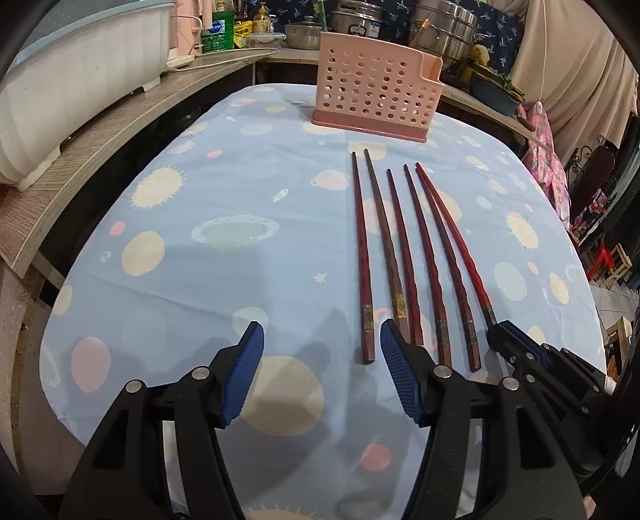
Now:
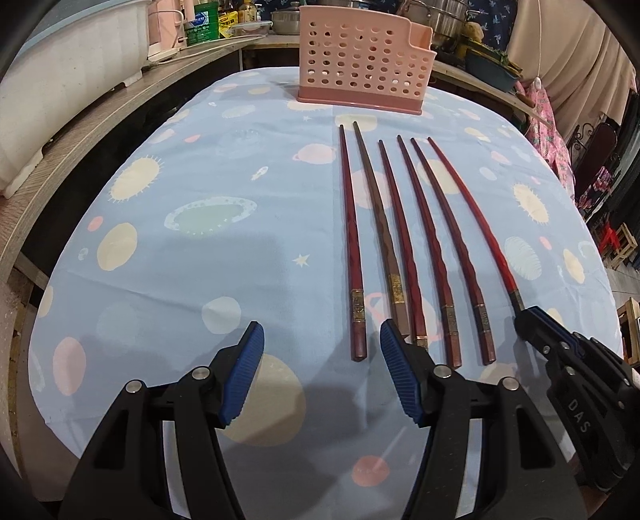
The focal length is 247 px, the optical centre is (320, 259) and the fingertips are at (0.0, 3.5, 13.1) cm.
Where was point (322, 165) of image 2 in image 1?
[336, 191]
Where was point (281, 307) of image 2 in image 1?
[303, 318]
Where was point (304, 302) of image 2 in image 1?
[323, 314]
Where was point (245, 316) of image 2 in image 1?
[272, 324]
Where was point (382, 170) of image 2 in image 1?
[389, 199]
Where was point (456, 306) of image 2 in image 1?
[449, 322]
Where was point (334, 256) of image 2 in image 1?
[347, 276]
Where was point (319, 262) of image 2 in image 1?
[335, 281]
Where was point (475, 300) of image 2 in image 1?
[465, 317]
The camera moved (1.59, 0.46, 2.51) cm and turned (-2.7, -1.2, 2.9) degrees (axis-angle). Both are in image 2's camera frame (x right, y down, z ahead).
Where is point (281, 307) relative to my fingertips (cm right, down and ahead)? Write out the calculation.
Match in image 1: (303, 318)
Lens distortion: small
With the camera's turn undone = (303, 318) rotated by (2.7, 1.2, -2.9) degrees = (311, 306)
Shift in x = 311 - 281 = 30 px
Pixels from centre = 311 - 320 = -9 px
Depth = (focal length × move right - pixels from centre × move ahead) / shift = (247 × 1.59 - (-9) × 2.51) / 30 = (392.73 - (-22.59)) / 30 = 415.32 / 30 = 13.8 cm
Right of the camera = (x - centre x) × depth / focal length = (281 - 320) × 13.8 / 247 = -2.2 cm
Down from the camera = (y - centre y) × depth / focal length = (307 - 259) × 13.8 / 247 = 2.7 cm
From the fingertips = (right, down, depth) - fingertips = (-2.2, 2.7, 13.8) - (0.0, 3.5, 13.1) = (-2.2, -0.8, 0.7) cm
Would closing now pinch that exact spot? maybe
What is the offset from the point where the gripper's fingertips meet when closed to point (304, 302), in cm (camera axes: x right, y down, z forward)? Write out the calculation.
Match in image 1: (323, 314)
Lens distortion: small
With the camera's turn undone = (323, 314) rotated by (2.7, 1.2, -2.9) degrees = (331, 302)
Shift in x = 331 - 304 = 27 px
Pixels from centre = 331 - 320 = 11 px
Depth = (focal length × move right - pixels from centre × move ahead) / shift = (247 × 1.59 - 11 × 2.51) / 27 = (392.73 - 27.61) / 27 = 365.12 / 27 = 13.5 cm
Right of the camera = (x - centre x) × depth / focal length = (304 - 320) × 13.5 / 247 = -0.9 cm
Down from the camera = (y - centre y) × depth / focal length = (302 - 259) × 13.5 / 247 = 2.4 cm
From the fingertips = (right, down, depth) - fingertips = (-0.9, 2.4, 13.5) - (0.0, 3.5, 13.1) = (-0.9, -1.1, 0.4) cm
Would closing now pinch that exact spot? maybe
